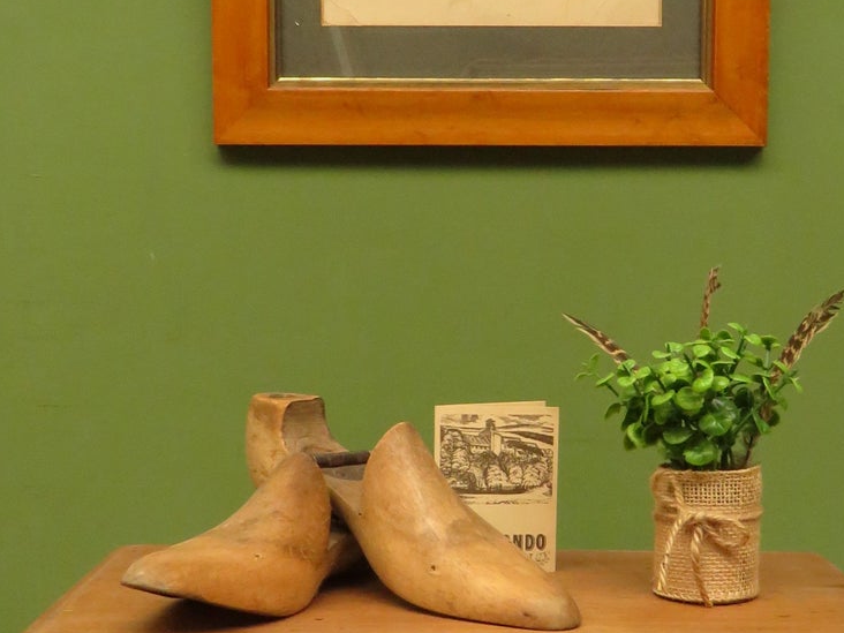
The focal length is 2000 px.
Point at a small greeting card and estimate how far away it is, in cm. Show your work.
Position in the image: (505, 469)
Edge pixels: (472, 407), (556, 565)
Span in pixels = √((556 - 472)² + (565 - 407)²) = 179 px
Real span ≈ 9.4 cm
Depth = focal length × real span / span in pixels = 2000 × 9.4 / 179 = 105.0 cm
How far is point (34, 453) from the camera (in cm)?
121.3
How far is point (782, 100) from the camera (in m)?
1.195
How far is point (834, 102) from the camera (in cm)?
119.7
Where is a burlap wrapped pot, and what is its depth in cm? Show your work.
Position in the image: (707, 536)
Edge pixels: (705, 469), (707, 604)
Span in pixels = √((707 - 705)² + (604 - 469)²) = 135 px
Real span ≈ 6.9 cm
Depth = focal length × real span / span in pixels = 2000 × 6.9 / 135 = 102.2 cm
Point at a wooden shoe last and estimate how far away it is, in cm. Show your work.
Position in the image: (441, 541)
Edge pixels: (330, 467), (574, 627)
Span in pixels = √((574 - 330)² + (627 - 467)²) = 292 px
Real span ≈ 14.4 cm
Depth = focal length × real span / span in pixels = 2000 × 14.4 / 292 = 98.6 cm
